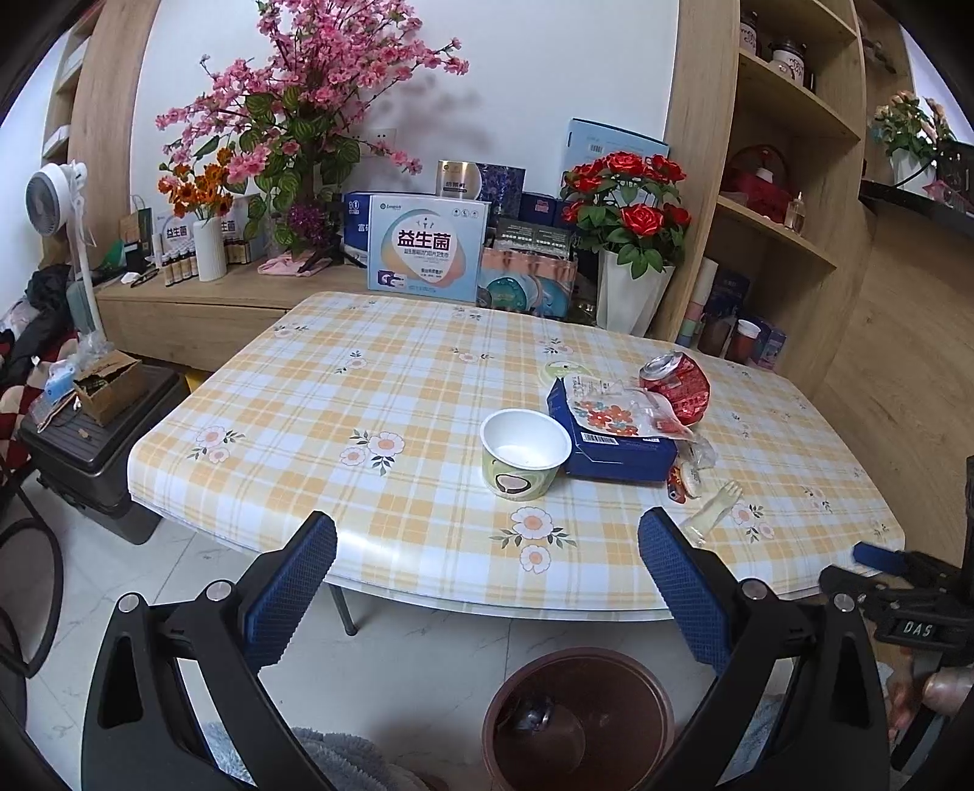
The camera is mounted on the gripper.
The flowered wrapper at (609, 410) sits 415 millimeters from the camera.
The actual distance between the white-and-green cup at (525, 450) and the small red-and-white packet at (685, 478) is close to 190 millimeters.
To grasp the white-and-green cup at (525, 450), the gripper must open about 86 millimeters.
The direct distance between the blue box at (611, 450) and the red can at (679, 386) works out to 190 millimeters.
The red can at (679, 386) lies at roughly 460 millimeters from the camera.
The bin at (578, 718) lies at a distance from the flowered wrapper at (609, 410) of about 587 millimeters.
